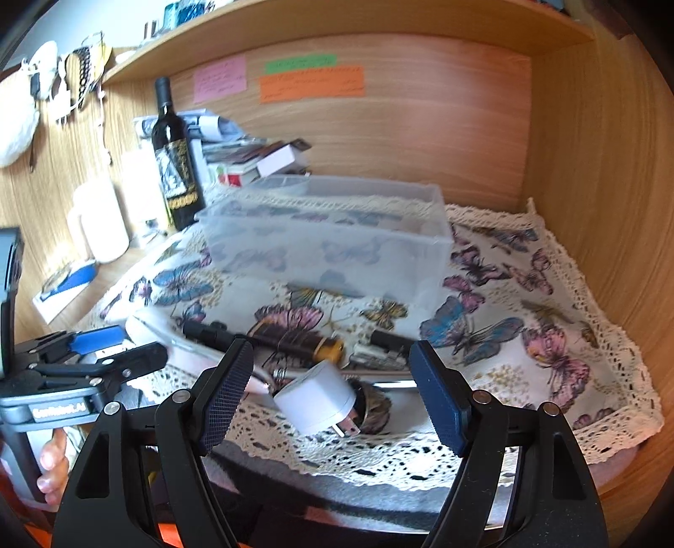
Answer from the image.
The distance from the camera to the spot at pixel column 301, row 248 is 0.232 metres.
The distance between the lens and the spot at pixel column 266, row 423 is 0.144 metres.
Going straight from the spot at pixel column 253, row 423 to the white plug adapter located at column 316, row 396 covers 0.057 metres.
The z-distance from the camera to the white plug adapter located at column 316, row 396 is 0.122 metres.
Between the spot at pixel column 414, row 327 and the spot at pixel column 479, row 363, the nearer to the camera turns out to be the spot at pixel column 479, row 363.
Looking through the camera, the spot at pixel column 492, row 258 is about 0.284 metres away.
